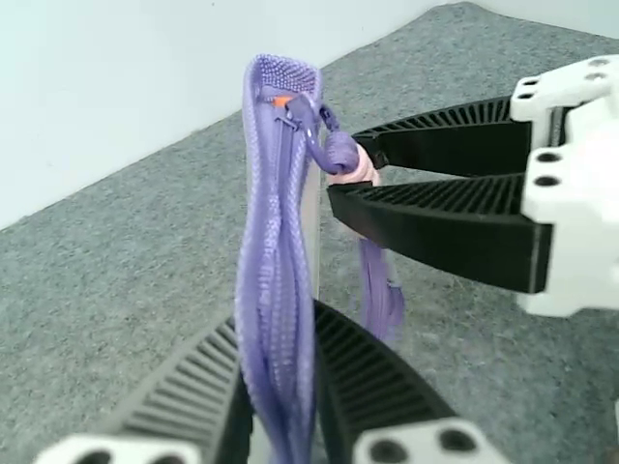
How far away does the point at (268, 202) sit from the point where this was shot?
approximately 104 millimeters
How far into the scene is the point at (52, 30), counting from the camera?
approximately 413 millimeters
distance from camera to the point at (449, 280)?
approximately 341 millimeters
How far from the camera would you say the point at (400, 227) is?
approximately 126 millimeters
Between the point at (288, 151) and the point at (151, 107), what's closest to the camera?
the point at (288, 151)
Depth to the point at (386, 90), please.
approximately 566 millimeters
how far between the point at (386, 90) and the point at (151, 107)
approximately 292 millimeters
